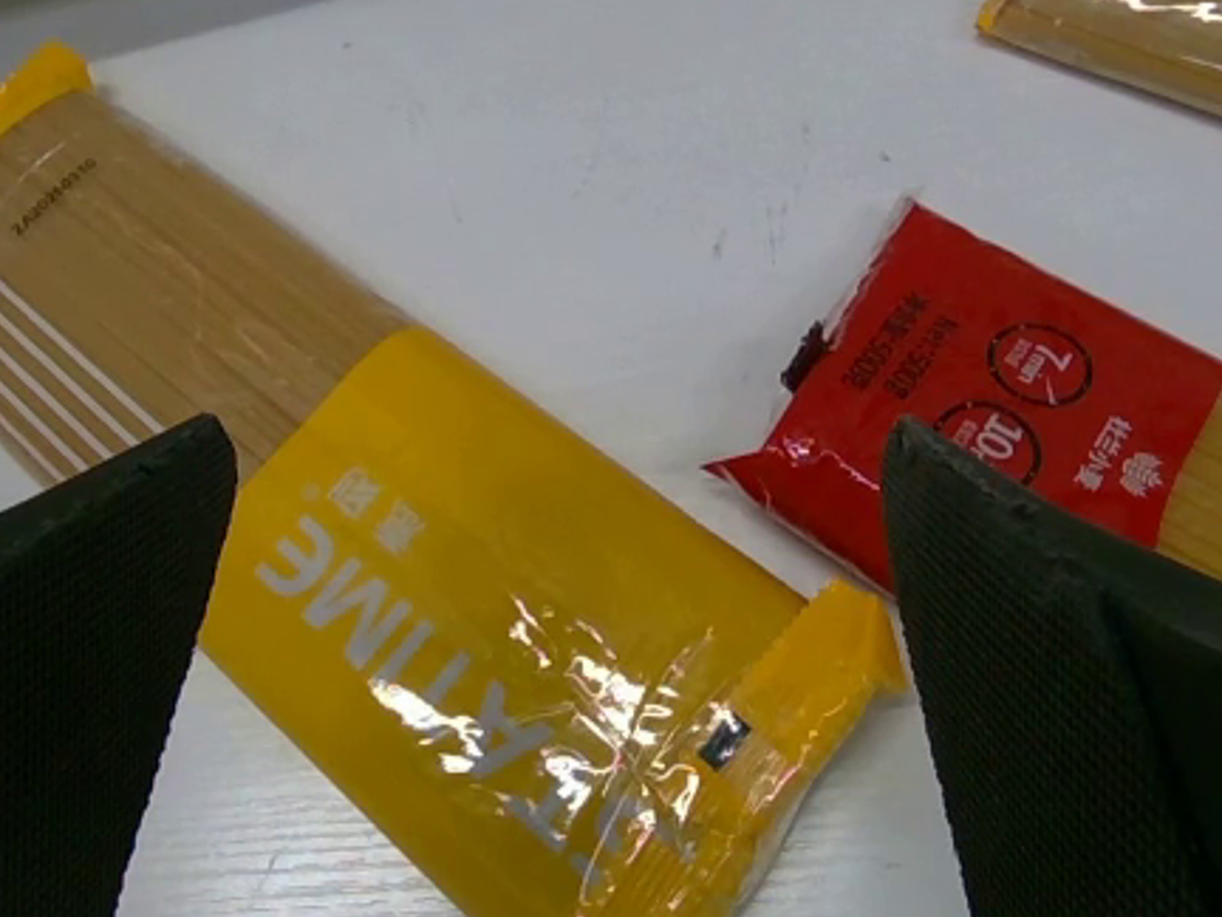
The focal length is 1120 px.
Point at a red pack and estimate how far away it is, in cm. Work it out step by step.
Location: (1042, 380)
Opposite edges: (804, 345), (1158, 529)
Size in the image = √((1158 - 804)² + (529 - 345)²) = 399 px
Physical size ≈ 7.5 cm
Depth = focal length · physical size / size in the image = 1120 · 7.5 / 399 = 21.1 cm
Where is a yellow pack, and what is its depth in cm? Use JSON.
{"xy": [584, 708], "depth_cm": 20.4}
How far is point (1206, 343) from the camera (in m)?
0.250
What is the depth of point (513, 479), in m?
0.231
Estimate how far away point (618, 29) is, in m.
0.321
